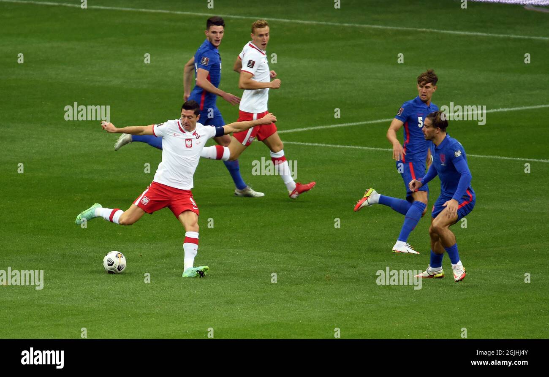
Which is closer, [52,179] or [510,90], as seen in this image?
[52,179]

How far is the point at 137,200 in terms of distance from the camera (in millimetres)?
12219

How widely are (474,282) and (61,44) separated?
21147mm

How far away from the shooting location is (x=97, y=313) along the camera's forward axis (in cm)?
1008

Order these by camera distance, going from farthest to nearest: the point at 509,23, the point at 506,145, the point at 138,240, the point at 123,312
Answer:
the point at 509,23
the point at 506,145
the point at 138,240
the point at 123,312

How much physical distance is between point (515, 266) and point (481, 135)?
29.3 feet

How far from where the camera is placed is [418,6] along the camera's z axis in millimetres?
35688

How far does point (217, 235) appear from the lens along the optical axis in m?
13.8

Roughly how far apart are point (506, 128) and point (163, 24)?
1477 centimetres

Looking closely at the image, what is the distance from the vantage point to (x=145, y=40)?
30.7 meters

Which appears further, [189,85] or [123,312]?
[189,85]

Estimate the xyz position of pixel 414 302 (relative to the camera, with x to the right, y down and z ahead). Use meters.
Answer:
(1.45, 1.19, 10.62)

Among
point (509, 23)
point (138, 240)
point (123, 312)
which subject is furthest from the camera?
point (509, 23)

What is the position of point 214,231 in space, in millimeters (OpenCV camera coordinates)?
(-829, 588, 14055)

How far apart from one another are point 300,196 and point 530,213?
3654mm

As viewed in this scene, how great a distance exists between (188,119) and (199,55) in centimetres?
430

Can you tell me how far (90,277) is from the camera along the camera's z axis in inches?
456

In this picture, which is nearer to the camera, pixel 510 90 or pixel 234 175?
pixel 234 175

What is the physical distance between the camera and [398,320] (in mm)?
9914

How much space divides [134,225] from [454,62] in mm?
16506

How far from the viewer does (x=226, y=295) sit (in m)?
10.8

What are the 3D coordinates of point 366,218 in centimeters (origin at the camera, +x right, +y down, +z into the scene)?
(136, 45, 1502)

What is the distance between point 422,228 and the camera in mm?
14539
